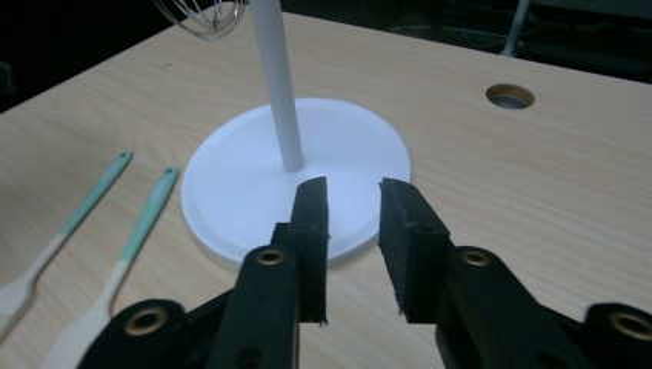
Input: i need the depth for pixel (236,174)
Answer in inches. No need to be exact. Number only.
Output: 12
Input: If I'm looking through this camera, how far away is pixel (449,119)? Answer in inches. No need to be exact. Number only.
Output: 14
Input: What's the camera's distance to pixel (242,119)? Answer in inches. No need to be exact. Number only.
Output: 14
Input: Which one is farther, camera-wise: pixel (242,76) or pixel (572,19)?
Output: pixel (572,19)
Input: What is the distance between pixel (242,119) and pixel (236,174), measured point to point? Answer in inches. No need to be exact. Number only.
Output: 3
Input: Distance of pixel (49,311) from the lens? Answer in inches. No need to be exact. Number only.
Output: 10
Input: Work out how far pixel (617,182) is from the camera's viewpoint. Answer in inches. No need to be exact. Number only.
Output: 11
Input: Estimate the distance that separates pixel (49,311) and pixel (572,19). Answer in inches. No need to be exact. Number only.
Output: 87
